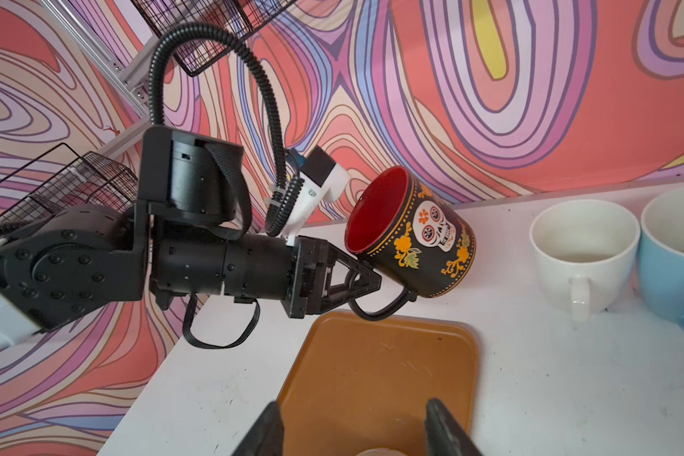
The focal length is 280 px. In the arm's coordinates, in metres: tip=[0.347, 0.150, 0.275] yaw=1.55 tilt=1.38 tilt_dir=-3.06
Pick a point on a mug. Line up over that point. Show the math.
Mug: at (420, 246)
Going straight down, the gripper lands: below the image
Error right in the image ≈ 0.033 m
Error up in the image ≈ 0.176 m
Image right, in the arm's axes = (cos(yaw), sin(yaw)) = (cos(1.55), sin(1.55)) = (0.021, 1.000)
Image up, in the arm's axes = (-sin(yaw), cos(yaw)) = (-1.000, 0.021)
Move = error right × image right + error up × image up = 0.033 × (0.021, 1.000) + 0.176 × (-1.000, 0.021) = (-0.175, 0.037) m
Target = tip + move = (0.347, 0.150) + (-0.175, 0.037) = (0.172, 0.187) m
Distance to move = √((-0.175)² + 0.037²) = 0.179 m
Lined up to begin with (within 0.02 m)? 0.179 ≥ 0.02, so no
